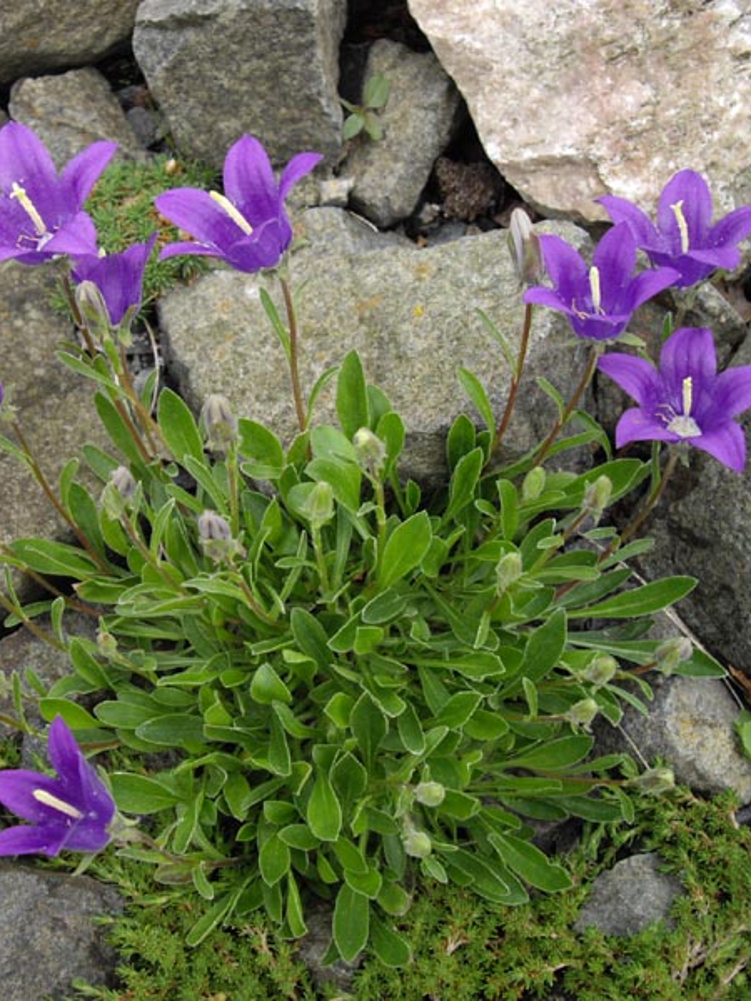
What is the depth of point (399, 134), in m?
0.61
